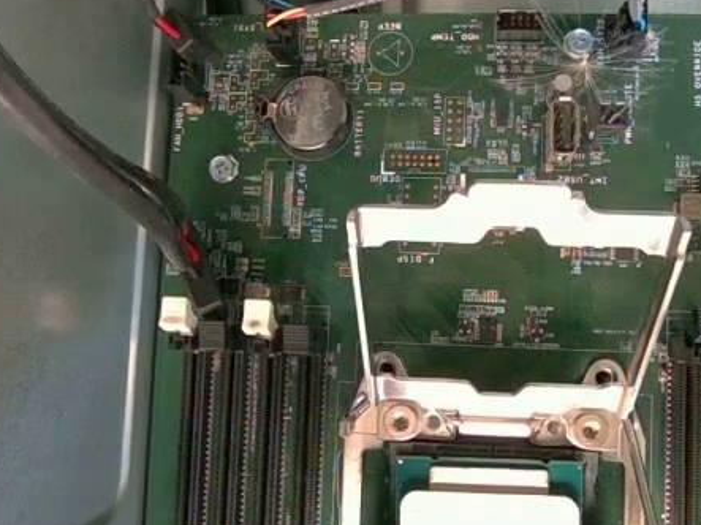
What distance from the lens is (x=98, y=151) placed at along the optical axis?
0.12 m

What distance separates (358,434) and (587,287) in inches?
2.74

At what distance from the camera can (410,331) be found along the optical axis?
0.16 metres

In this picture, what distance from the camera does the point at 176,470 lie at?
16.8 centimetres

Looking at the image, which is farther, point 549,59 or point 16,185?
point 549,59

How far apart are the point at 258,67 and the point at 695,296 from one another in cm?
13.1

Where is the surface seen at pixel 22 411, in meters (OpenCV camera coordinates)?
(-0.064, 0.029, 0.128)

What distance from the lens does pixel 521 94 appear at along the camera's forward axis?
0.16 meters

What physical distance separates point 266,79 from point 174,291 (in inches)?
2.47

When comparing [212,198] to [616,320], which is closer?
[616,320]

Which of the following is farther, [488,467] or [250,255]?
[250,255]

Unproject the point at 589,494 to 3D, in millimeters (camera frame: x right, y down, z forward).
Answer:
(59, 57, 149)

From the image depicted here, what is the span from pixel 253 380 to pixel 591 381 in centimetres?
8.5

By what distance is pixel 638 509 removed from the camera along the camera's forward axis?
0.483ft

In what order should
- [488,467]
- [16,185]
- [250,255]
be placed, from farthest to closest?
[250,255] > [488,467] > [16,185]

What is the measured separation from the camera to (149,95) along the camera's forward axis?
17.3 cm

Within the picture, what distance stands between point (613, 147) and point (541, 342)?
0.05 metres

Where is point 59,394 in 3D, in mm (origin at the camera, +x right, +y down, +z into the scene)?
(-62, 28, 139)

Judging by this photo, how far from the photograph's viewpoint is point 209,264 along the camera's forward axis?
160mm

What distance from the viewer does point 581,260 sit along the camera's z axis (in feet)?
0.51

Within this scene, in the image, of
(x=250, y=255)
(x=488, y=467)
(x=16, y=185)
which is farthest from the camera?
(x=250, y=255)

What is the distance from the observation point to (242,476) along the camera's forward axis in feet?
0.54

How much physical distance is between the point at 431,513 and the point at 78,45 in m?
0.13
